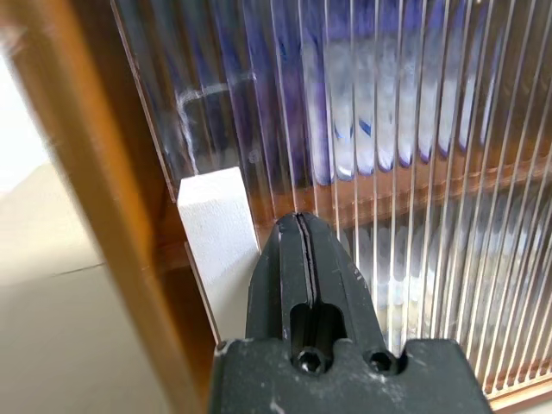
**Question:** What's nearer the camera in this picture, the spot at (536, 148) or the spot at (75, 153)?
**Answer:** the spot at (75, 153)

**Question:** For this image, is the camera closer to the spot at (339, 288) or not, when compared with the spot at (466, 164)? Yes or no?
**Answer:** yes

**Question:** Between the spot at (339, 288) and the white handle near (216, 228), what's the distance? A rough figure will do. Write numbers in words.
**Answer:** four centimetres

**Question:** Range to the white handle near (216, 228)? A rough figure will do. Write numbers in words.
**Answer:** nine centimetres

**Question:** How far are the spot at (38, 94) and the spot at (546, 180) from each other? A rough figure will do. Write numbers in words.
**Answer:** seventeen centimetres

**Question:** Distance from the spot at (466, 164) to the spot at (75, 153)? A rough figure will do. Write numbers in words.
**Answer:** twelve centimetres

**Question:** Estimate the distance that separates the spot at (536, 148) and the spot at (323, 269). A rough figure will do. Write numbers in words.
**Answer:** ten centimetres

**Question:** What distance separates the spot at (546, 180) from the camera? A rough figure will do. Write numbers in words.
**Answer:** twelve centimetres

